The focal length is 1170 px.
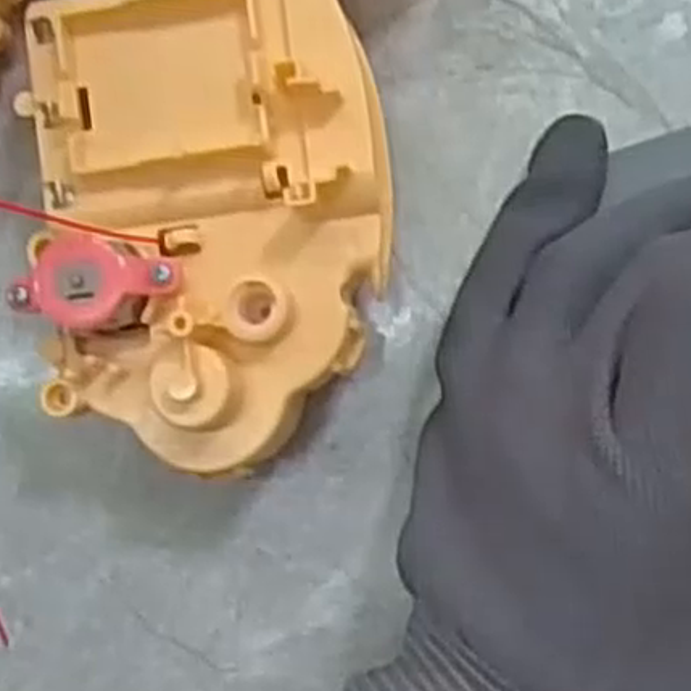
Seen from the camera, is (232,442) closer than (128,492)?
Yes

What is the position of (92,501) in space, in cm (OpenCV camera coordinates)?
(-5.7, 3.5, 26.5)

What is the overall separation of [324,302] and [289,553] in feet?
0.203

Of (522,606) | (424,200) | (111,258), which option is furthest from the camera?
(424,200)

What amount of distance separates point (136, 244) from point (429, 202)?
6.6cm

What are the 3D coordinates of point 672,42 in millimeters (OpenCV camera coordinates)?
(71, -66, 254)

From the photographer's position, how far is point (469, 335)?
23.2 centimetres

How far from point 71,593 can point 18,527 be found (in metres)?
0.019

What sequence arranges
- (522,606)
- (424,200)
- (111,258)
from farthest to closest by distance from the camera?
(424,200) > (111,258) > (522,606)

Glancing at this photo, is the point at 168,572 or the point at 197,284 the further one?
the point at 168,572

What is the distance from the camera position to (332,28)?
22.9 centimetres

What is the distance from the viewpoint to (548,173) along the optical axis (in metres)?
0.245

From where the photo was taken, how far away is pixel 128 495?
0.265m

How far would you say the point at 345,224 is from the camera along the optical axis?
231 mm

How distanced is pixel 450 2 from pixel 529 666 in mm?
145

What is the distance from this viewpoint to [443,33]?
0.259 metres

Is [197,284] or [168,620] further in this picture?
[168,620]

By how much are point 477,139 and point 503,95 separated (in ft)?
0.036

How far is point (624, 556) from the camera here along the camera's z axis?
18.4 cm

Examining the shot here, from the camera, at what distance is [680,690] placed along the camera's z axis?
0.632 feet

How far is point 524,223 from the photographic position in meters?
0.242

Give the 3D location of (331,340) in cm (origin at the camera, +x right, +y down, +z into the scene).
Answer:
(-0.3, -0.1, 23.0)
